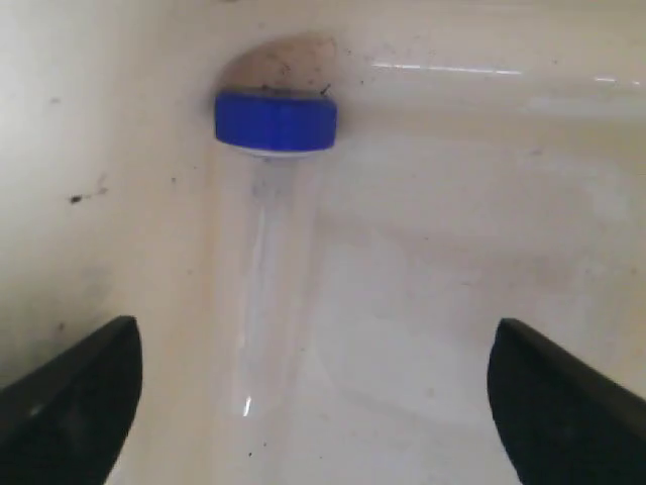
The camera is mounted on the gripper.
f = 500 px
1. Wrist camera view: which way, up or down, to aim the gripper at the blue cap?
Up.
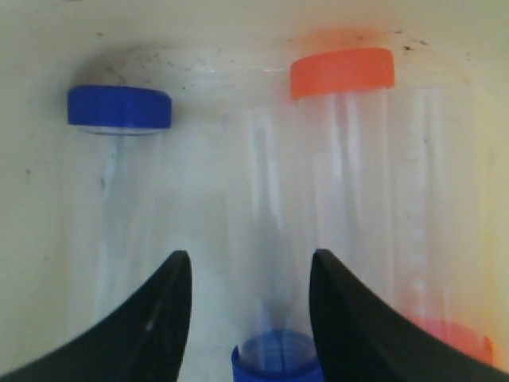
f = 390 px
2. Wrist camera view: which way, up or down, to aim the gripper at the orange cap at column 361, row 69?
Up.
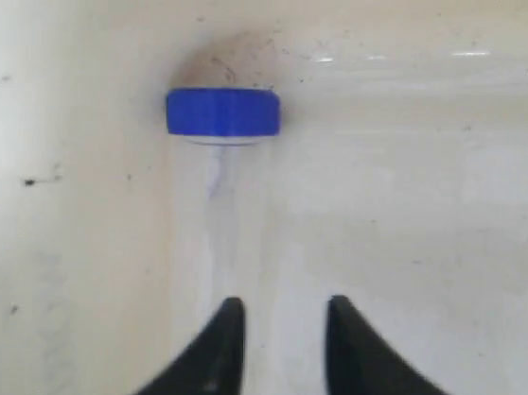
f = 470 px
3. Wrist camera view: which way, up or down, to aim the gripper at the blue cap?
Up.
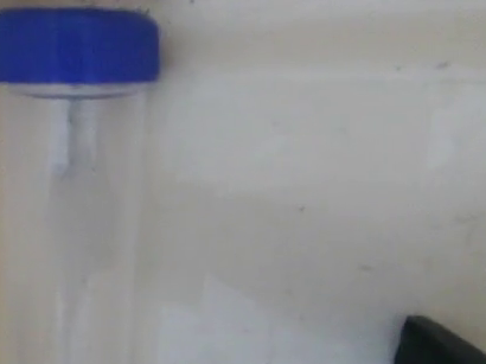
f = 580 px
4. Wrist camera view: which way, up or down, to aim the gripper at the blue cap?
Up.
